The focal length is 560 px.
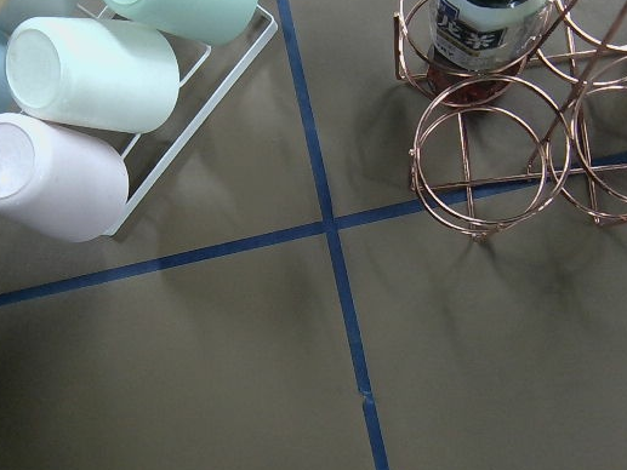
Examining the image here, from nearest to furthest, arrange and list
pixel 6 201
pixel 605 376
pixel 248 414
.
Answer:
pixel 6 201 < pixel 605 376 < pixel 248 414

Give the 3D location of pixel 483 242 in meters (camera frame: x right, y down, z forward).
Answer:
(0.128, 0.006, 0.425)

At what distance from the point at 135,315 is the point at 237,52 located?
0.233 metres

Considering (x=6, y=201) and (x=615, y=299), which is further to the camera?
(x=615, y=299)

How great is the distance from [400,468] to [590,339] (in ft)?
0.547

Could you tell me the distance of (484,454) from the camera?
0.411 metres

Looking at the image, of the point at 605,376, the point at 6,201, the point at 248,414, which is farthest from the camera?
the point at 248,414

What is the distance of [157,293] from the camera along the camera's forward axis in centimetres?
46.3

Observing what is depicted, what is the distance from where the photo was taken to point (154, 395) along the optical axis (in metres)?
0.455

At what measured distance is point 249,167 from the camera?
1.508 ft

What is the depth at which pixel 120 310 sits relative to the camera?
46.6 centimetres

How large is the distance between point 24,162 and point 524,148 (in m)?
0.339

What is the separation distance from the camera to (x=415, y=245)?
433 millimetres

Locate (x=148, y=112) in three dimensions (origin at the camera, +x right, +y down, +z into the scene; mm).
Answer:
(-107, -80, 366)

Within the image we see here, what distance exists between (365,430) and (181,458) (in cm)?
14.9

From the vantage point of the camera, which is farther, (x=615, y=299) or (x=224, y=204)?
(x=224, y=204)

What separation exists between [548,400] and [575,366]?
0.031 metres

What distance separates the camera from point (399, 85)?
1.463ft

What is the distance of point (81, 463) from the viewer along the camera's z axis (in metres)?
0.459

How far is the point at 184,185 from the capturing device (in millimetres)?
467

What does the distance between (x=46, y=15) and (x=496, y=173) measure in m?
0.344

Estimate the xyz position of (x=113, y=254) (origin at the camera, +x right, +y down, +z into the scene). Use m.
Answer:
(-0.167, 0.017, 0.472)
